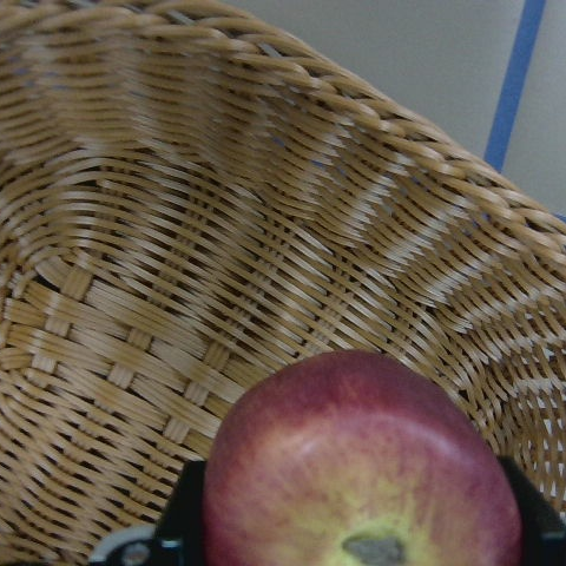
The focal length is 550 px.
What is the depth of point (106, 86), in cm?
18.8
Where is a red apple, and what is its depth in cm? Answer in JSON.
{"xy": [346, 462], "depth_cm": 11.5}
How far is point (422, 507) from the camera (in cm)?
11.5
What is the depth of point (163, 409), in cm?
22.6
